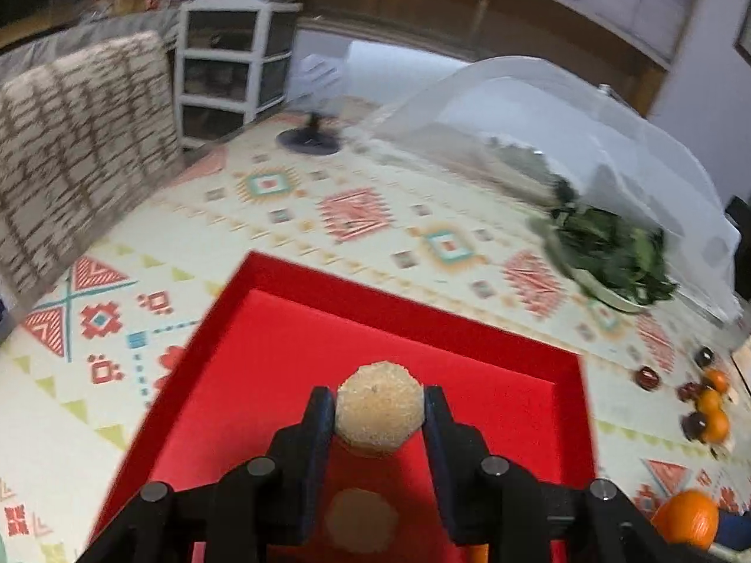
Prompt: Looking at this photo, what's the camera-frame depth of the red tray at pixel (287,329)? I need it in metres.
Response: Its depth is about 0.218 m.

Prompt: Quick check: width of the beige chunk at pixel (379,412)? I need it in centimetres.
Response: About 3.0 cm.

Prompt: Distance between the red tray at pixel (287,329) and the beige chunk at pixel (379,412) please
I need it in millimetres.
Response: I'd say 125 mm.

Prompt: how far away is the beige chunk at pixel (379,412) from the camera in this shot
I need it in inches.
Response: About 4.3 in.

